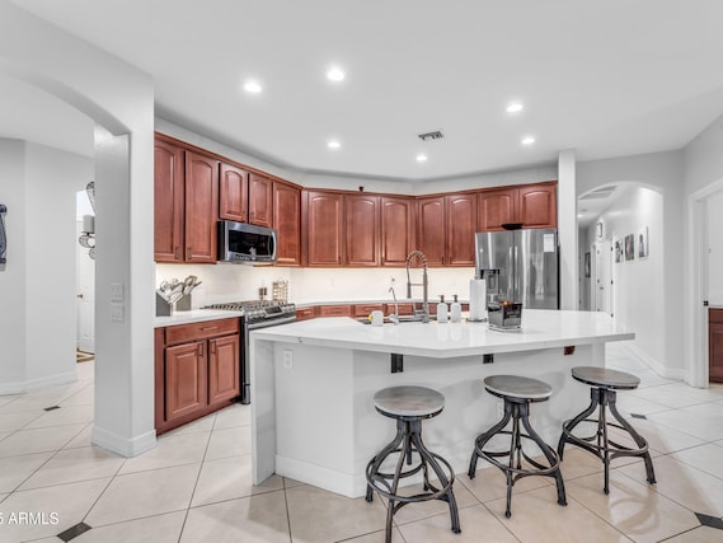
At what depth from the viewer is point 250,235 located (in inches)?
162

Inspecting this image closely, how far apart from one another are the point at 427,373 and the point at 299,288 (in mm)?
3520

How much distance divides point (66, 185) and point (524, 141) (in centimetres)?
515

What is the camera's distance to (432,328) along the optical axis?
2.33 metres

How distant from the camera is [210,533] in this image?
1.82 m

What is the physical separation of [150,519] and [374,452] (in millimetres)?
1173

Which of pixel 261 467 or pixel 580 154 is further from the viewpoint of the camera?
pixel 580 154

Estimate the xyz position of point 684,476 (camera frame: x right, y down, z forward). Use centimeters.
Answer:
(195, 124, 220)

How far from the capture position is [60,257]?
4393mm

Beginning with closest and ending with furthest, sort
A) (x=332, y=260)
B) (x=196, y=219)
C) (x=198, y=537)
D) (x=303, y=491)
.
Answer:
(x=198, y=537) < (x=303, y=491) < (x=196, y=219) < (x=332, y=260)

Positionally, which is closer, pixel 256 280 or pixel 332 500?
pixel 332 500

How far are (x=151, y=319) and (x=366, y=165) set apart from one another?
3182 millimetres

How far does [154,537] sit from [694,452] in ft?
10.9

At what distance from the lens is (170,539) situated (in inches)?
70.3

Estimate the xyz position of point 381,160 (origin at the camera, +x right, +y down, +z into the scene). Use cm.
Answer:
(26, -137, 467)

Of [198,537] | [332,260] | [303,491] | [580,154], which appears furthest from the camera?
[332,260]

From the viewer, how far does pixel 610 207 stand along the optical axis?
7.23 meters

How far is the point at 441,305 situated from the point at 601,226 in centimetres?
745

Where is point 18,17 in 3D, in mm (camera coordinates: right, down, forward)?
(-1824, -1353, 2070)

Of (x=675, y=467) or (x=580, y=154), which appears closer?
(x=675, y=467)

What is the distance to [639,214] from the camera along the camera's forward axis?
5.28 metres

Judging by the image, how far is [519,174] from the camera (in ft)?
16.0

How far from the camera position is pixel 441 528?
5.92 ft
